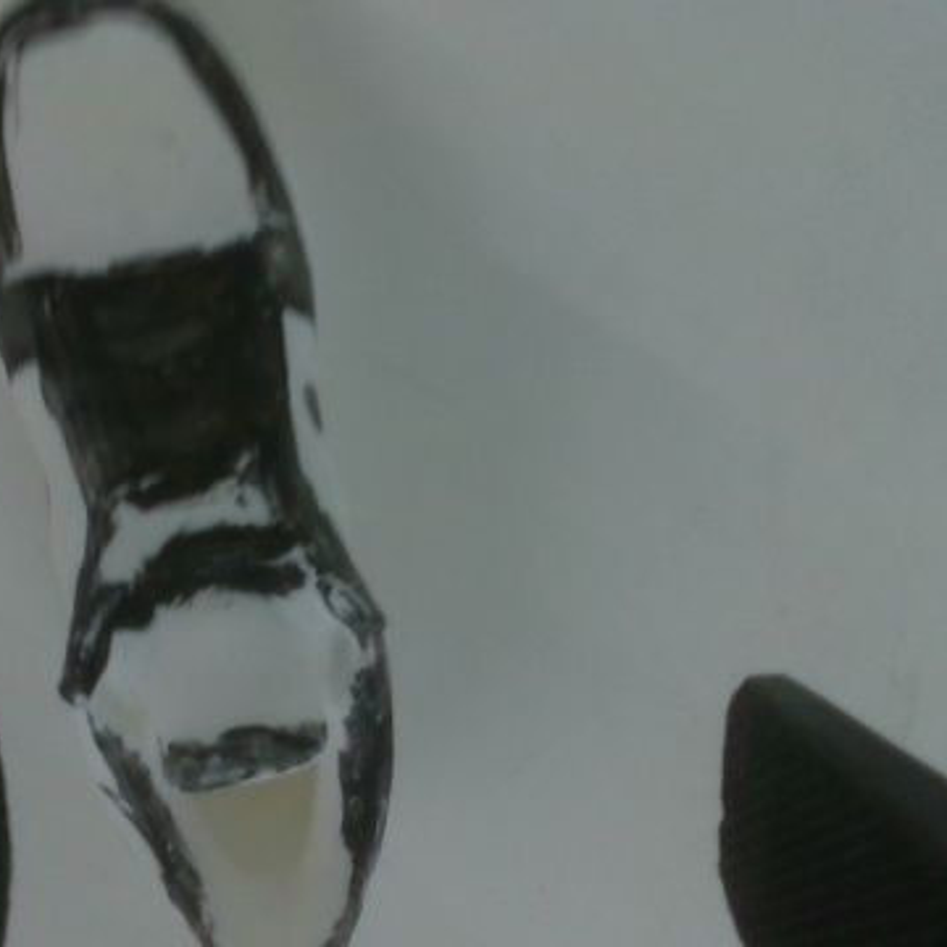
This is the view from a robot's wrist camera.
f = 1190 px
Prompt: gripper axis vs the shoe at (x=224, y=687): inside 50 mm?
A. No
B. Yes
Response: B.

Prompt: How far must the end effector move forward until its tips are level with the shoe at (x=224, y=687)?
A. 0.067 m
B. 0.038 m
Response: B.

